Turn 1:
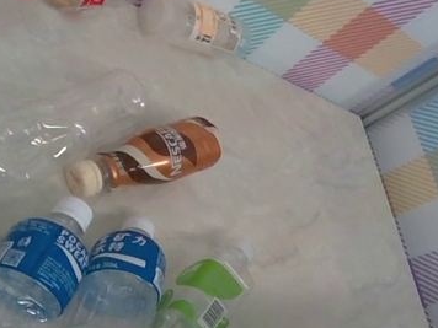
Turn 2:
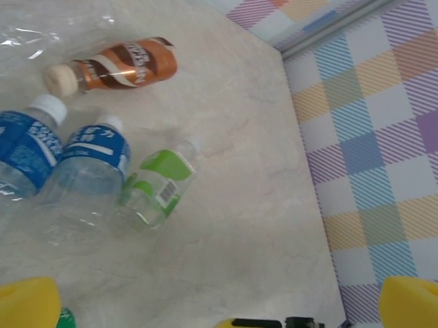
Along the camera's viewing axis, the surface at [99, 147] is 30 cm out.
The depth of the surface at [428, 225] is 69 cm.
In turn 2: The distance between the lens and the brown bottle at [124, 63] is 37 cm.
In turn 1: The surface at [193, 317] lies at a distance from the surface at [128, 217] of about 11 cm.
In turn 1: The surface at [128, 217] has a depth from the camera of 44 cm.
